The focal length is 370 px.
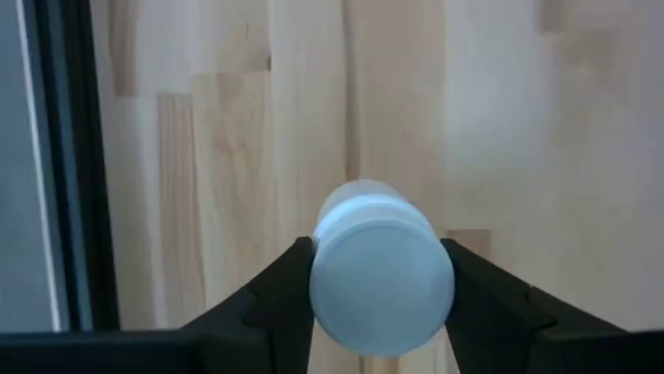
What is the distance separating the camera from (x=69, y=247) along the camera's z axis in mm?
207

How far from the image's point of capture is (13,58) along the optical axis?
0.700 ft

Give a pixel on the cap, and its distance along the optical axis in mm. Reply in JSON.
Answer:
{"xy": [321, 281], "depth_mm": 90}

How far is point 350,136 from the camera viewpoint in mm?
193

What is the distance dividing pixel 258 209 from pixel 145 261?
7.5 centimetres

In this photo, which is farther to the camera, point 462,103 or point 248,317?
point 462,103

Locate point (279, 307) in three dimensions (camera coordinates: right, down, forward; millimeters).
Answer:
(-10, 22, 67)

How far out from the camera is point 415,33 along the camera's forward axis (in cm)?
18.4

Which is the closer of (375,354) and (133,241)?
(375,354)

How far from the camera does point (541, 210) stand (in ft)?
0.60

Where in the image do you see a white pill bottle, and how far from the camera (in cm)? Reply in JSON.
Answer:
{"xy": [381, 285], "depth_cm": 9.0}

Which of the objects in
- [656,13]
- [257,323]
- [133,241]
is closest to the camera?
[257,323]

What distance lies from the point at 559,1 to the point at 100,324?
0.980ft

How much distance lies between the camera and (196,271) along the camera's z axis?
0.690ft

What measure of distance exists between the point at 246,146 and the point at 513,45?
146 millimetres

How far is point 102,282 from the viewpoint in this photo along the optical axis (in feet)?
0.70

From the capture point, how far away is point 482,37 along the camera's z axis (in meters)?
0.18

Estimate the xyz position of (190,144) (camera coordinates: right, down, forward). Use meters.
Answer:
(-0.077, -0.023, 0.204)

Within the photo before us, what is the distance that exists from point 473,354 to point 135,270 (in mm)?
199
